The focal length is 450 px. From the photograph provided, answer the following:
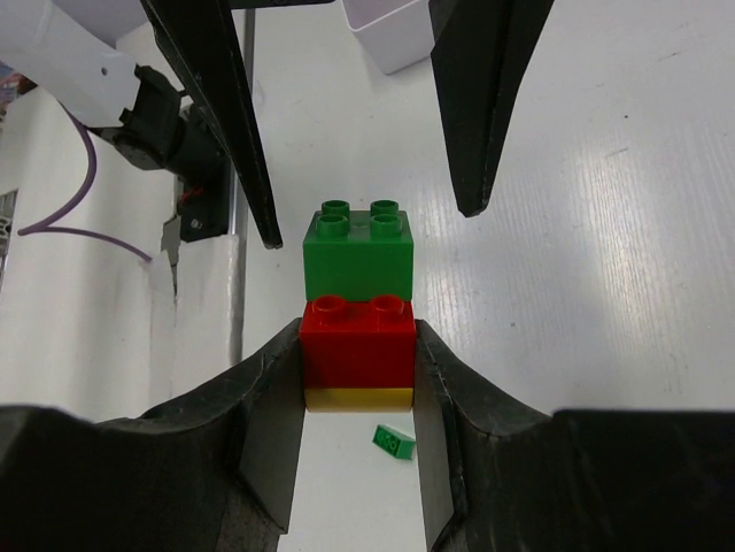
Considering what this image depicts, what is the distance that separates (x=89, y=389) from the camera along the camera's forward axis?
1.916ft

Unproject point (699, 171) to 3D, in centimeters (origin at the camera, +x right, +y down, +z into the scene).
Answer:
(23.7, -7.5, 32.8)

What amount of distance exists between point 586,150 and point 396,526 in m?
0.344

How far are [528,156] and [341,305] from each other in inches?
12.56

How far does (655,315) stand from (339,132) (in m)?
0.346

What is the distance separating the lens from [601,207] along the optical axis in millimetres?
352

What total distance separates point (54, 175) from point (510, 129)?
735 millimetres

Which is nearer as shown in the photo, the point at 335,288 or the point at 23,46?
the point at 335,288

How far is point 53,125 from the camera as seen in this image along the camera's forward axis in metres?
0.774

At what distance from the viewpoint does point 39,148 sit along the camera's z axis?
77.7 centimetres

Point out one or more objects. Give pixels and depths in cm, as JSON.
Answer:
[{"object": "stacked legos", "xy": [356, 259], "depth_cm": 12.7}]

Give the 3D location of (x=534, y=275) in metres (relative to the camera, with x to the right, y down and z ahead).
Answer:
(0.127, 0.001, 0.363)

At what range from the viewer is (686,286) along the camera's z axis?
1.033 feet

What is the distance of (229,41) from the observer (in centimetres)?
9.7

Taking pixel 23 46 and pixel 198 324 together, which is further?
pixel 198 324

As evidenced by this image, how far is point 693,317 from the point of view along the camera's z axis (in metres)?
0.309

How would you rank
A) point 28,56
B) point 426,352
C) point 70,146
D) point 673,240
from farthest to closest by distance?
point 70,146 → point 28,56 → point 673,240 → point 426,352

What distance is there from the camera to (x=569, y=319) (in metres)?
0.344
